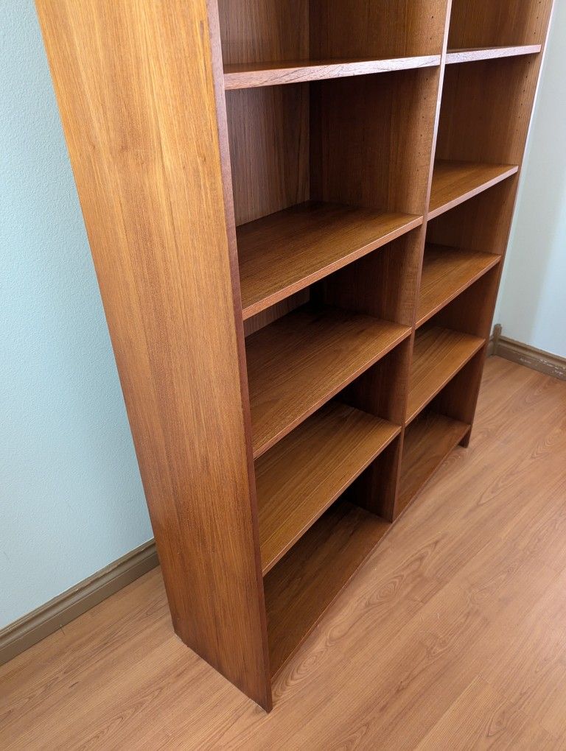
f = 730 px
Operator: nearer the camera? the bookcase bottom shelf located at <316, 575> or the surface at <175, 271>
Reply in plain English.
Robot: Of the bookcase bottom shelf located at <316, 575> and the surface at <175, 271>, the one in front from the camera's view is the surface at <175, 271>.
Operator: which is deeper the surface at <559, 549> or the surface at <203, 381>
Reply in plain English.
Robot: Of the pair the surface at <559, 549> and the surface at <203, 381>, the one farther out is the surface at <559, 549>.
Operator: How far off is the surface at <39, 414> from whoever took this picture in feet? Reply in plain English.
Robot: From where the picture was taken, the surface at <39, 414> is about 5.4 ft away.
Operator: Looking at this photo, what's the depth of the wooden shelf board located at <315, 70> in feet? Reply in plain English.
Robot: The z-distance from the camera to the wooden shelf board located at <315, 70> is 4.0 ft.
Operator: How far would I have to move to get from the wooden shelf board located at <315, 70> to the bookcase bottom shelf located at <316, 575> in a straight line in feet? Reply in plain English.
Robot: Measured point to point, the wooden shelf board located at <315, 70> and the bookcase bottom shelf located at <316, 575> are 4.2 ft apart.
